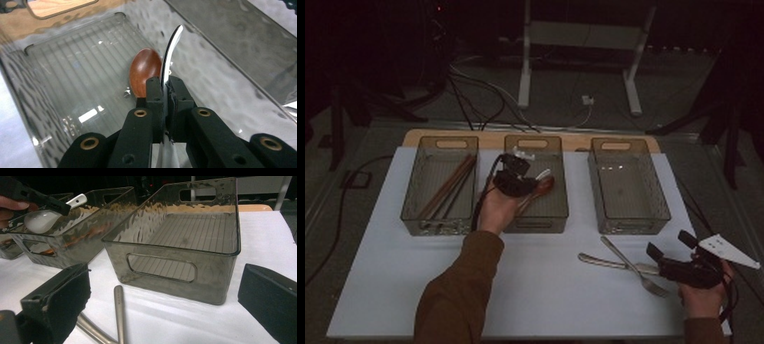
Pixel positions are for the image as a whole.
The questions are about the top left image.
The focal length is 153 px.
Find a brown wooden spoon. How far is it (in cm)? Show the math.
Pixel: (145, 71)
Endpoints: (131, 90), (157, 52)
Size in the image = √((157 − 131)² + (90 − 52)²) = 46 px
Physical size ≈ 5.4 cm
Distance = focal length × physical size / size in the image = 153 × 5.4 / 46 = 18.0 cm
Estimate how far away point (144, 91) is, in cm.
17.2
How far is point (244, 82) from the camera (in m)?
0.133
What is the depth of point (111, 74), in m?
0.195
